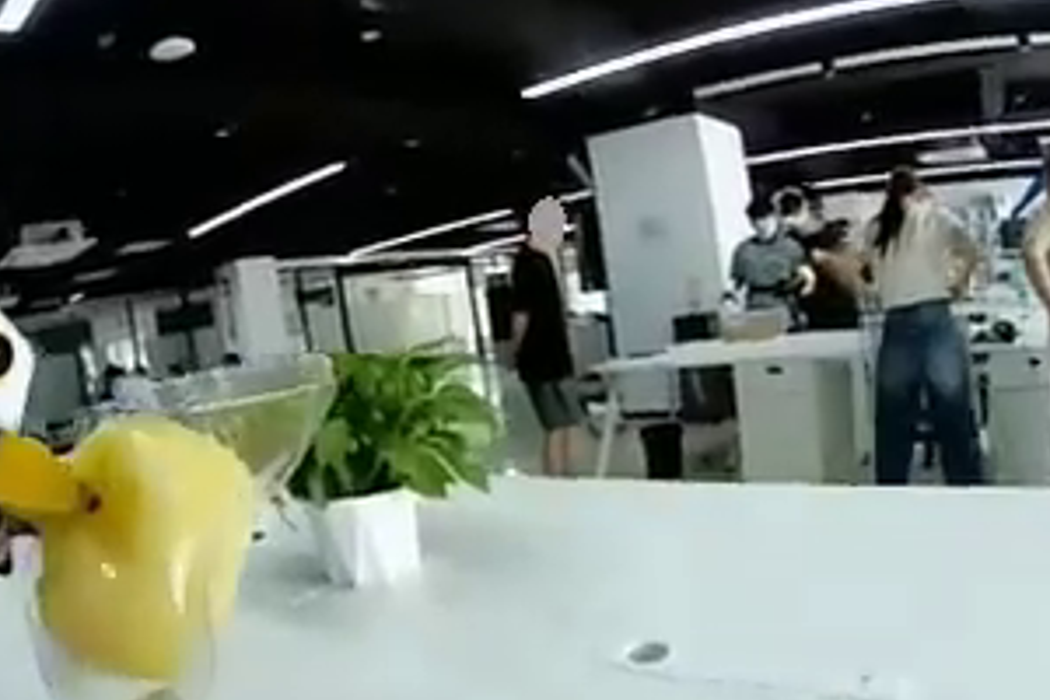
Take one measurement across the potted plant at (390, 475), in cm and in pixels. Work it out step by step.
True span: about 32.5 cm
Edge pixels: (354, 584), (433, 352)
Span in the image = sqrt((433 - 354)^2 + (584 - 352)^2) = 245 px
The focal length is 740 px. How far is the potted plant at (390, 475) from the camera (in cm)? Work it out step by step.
Distance from the camera = focal length * true span / span in the image = 740 * 32.5 / 245 = 98.2 cm
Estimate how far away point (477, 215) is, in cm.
576.0
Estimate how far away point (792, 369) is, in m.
2.970
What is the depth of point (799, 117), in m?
5.297
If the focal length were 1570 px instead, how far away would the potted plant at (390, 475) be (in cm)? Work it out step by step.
Distance from the camera = focal length * true span / span in the image = 1570 * 32.5 / 245 = 208.3 cm
